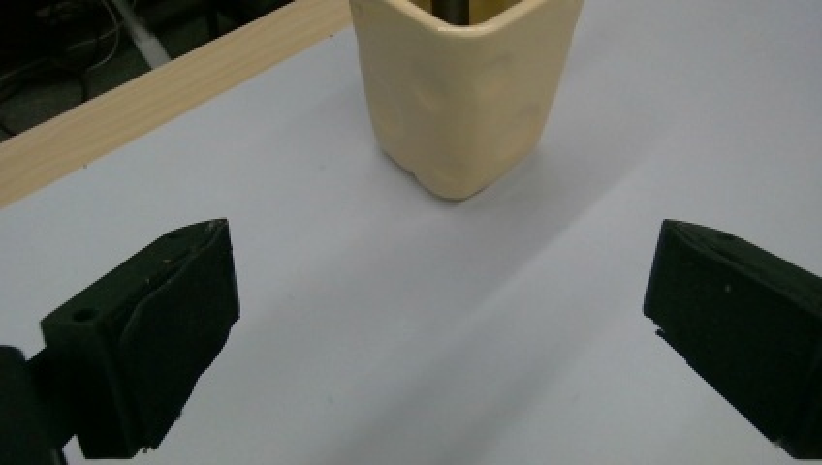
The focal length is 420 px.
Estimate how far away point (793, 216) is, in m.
0.229
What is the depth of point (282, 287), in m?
0.223
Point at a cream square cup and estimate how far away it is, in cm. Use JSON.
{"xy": [460, 82], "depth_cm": 16.5}
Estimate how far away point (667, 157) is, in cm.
25.4
